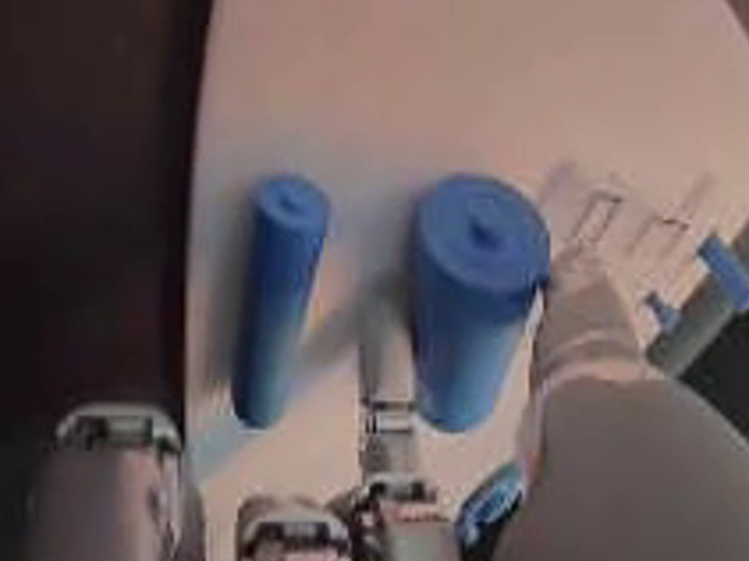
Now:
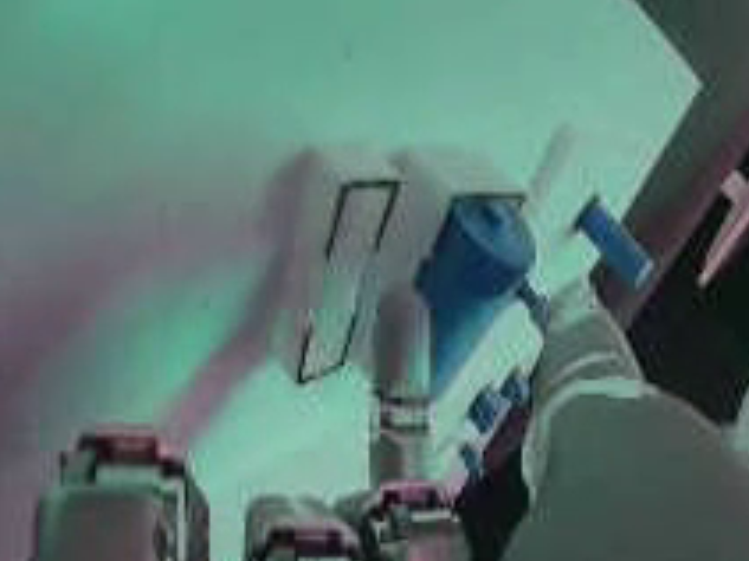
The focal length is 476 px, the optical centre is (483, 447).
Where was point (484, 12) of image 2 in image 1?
[686, 82]
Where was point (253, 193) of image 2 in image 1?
[530, 178]
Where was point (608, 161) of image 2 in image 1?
[728, 202]
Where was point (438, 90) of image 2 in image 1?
[646, 133]
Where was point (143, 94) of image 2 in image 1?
[501, 87]
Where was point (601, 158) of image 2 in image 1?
[725, 199]
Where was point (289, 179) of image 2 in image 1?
[551, 174]
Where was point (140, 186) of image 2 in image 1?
[475, 150]
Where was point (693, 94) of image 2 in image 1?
out of view
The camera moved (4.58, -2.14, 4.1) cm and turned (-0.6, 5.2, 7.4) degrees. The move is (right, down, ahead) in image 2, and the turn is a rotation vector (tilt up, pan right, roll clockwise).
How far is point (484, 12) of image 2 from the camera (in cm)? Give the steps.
Same point in image 1: (686, 82)
Lens distortion: too large to triangulate
Depth ~ 10.9 cm
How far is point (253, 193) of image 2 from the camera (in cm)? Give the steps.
Same point in image 1: (530, 178)
Lens distortion: too large to triangulate
Depth ~ 9.6 cm
